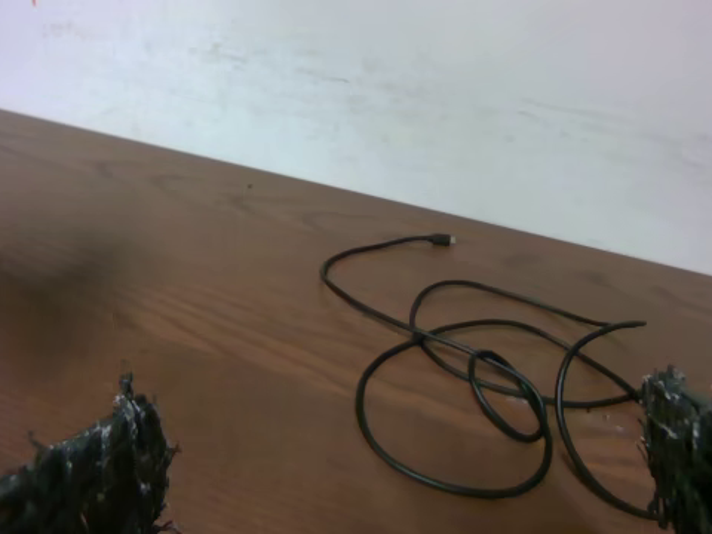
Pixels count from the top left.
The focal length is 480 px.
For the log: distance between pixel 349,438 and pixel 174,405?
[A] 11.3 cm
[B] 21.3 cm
A
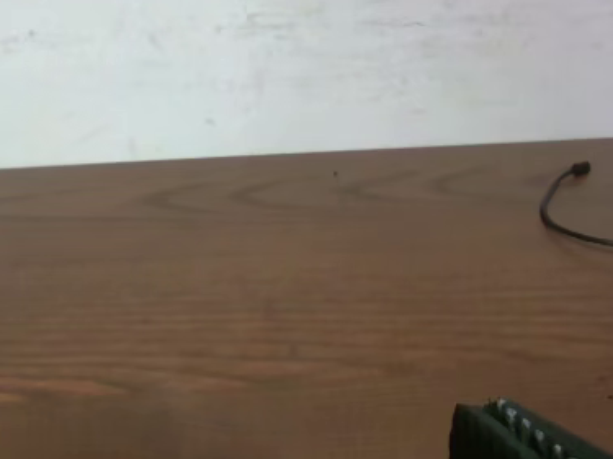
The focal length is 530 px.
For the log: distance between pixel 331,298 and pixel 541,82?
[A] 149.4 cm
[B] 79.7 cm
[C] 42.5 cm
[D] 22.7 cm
C
